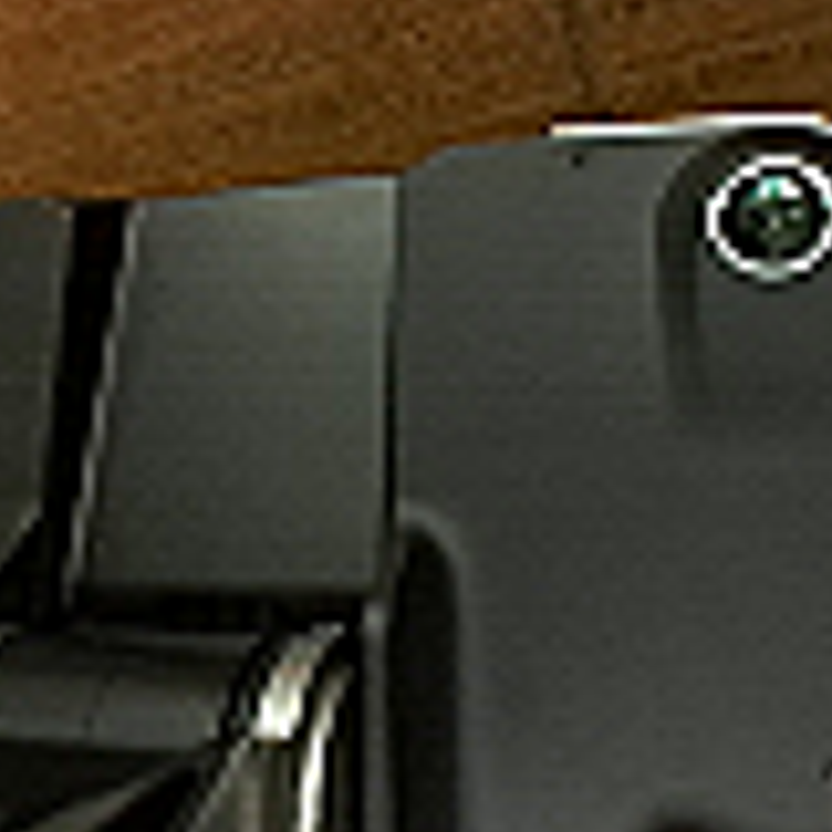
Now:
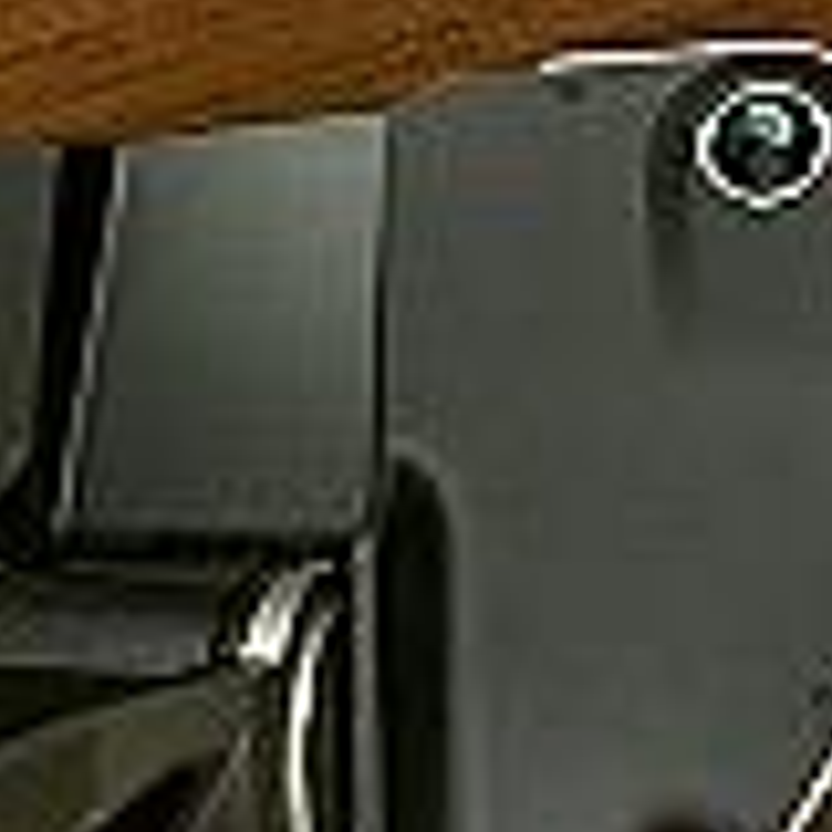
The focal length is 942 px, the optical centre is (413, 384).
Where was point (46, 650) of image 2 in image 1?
[62, 728]
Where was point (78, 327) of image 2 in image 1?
[88, 389]
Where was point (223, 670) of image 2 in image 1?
[234, 747]
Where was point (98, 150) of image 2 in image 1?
[109, 212]
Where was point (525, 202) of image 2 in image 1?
[535, 271]
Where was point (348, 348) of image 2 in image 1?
[359, 412]
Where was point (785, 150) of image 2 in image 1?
[795, 223]
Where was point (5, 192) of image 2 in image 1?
[17, 254]
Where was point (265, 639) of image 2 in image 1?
[275, 715]
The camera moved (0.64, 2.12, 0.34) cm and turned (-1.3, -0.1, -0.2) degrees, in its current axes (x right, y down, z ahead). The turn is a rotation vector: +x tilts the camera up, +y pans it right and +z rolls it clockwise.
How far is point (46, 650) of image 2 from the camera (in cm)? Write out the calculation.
Same point in image 1: (62, 728)
Lens distortion: small
Without the rotation = (62, 728) rotated by (1.3, 0.1, 0.2) degrees = (66, 703)
Disparity in y = 703 - 650 = 53 px
Pixels from centre = 703 - 384 = 319 px
Depth = (focal length * move down - pixels from centre * move ahead) / disparity = (942 * 2.12 - 319 * 0.34) / 53 = (1997.04 - 108.46) / 53 = 1888.58 / 53 = 35.6 cm
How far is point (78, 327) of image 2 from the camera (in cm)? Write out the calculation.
Same point in image 1: (88, 389)
Lens distortion: small
Without the rotation = (88, 389) rotated by (1.3, 0.1, 0.2) degrees = (90, 366)
Disparity in y = 366 - 327 = 39 px
Pixels from centre = 366 - 384 = -18 px
Depth = (focal length * move down - pixels from centre * move ahead) / disparity = (942 * 2.12 - (-18) * 0.34) / 39 = (1997.04 - (-6.12)) / 39 = 2003.16 / 39 = 51.4 cm
